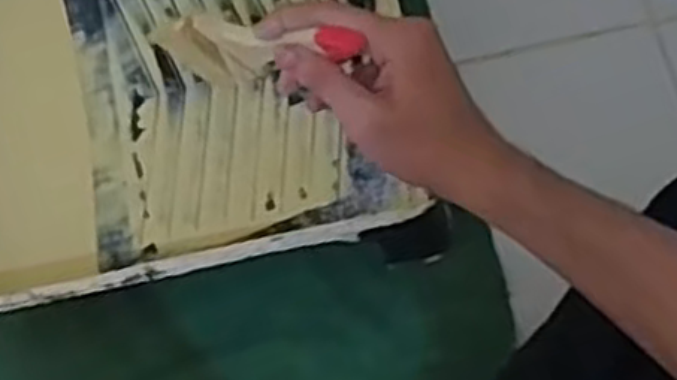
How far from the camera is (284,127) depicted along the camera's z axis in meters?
0.719

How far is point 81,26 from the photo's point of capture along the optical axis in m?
0.763

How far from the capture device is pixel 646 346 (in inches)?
19.82

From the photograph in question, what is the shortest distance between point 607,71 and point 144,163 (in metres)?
0.357

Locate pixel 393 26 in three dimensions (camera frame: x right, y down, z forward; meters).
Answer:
(0.029, -0.085, 0.528)

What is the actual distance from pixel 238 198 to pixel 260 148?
0.127 feet

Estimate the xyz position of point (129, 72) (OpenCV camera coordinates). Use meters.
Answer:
(-0.154, -0.086, 0.742)

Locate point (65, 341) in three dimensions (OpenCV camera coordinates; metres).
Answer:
(-0.190, 0.105, 0.708)

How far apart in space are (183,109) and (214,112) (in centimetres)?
2.3

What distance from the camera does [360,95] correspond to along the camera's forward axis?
535 millimetres

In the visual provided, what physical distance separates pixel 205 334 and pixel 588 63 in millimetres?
356

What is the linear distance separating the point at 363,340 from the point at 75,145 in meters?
0.254

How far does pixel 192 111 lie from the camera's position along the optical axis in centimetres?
72.9

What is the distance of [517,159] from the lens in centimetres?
53.3

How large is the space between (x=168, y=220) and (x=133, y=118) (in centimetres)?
8.3

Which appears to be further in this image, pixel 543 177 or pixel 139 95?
pixel 139 95

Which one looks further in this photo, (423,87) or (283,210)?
(283,210)

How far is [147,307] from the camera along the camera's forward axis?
714 mm

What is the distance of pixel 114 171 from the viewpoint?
0.728m

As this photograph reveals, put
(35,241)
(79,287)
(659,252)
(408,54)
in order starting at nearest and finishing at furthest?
(659,252), (408,54), (79,287), (35,241)

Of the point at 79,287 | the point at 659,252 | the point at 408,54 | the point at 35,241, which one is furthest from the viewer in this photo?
the point at 35,241

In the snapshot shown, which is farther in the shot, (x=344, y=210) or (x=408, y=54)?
(x=344, y=210)

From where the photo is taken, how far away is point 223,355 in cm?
71.2
